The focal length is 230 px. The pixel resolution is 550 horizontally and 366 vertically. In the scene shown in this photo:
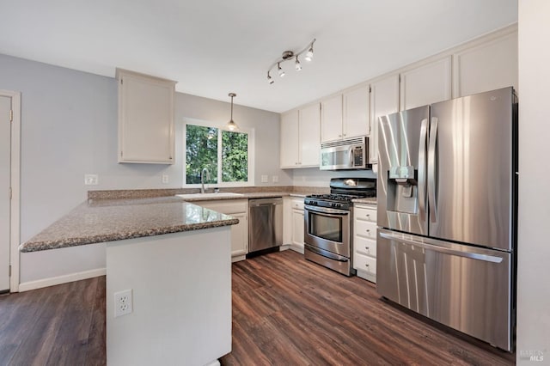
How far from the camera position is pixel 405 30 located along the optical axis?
75.6 inches

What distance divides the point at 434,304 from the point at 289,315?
117 cm

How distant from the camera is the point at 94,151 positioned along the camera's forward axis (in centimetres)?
275

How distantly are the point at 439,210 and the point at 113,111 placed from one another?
3.63 metres

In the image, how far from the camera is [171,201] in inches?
95.4

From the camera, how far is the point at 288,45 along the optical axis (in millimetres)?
2137

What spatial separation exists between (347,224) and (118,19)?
2.91 meters

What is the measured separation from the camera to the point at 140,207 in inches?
75.1

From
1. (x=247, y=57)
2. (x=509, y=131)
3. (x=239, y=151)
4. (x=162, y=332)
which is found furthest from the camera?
(x=239, y=151)

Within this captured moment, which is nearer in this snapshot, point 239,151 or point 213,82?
point 213,82

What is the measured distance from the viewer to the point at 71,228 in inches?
44.7

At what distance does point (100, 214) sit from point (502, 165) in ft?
8.92

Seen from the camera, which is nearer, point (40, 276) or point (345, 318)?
point (345, 318)

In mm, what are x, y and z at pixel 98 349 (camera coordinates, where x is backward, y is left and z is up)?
(-1604, 1231, -1159)

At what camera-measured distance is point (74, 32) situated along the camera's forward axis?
1953mm

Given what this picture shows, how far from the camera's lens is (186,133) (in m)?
3.47

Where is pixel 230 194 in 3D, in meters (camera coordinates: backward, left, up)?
(-3.35, 0.64, -0.17)

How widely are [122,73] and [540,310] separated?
12.8 ft

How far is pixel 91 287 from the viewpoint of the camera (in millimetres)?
2504

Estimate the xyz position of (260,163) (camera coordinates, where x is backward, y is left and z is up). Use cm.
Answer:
(-417, 26, 35)

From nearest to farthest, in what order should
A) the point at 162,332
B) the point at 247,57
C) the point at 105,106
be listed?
the point at 162,332
the point at 247,57
the point at 105,106

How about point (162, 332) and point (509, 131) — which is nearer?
point (162, 332)

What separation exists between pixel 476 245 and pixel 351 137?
1820 mm
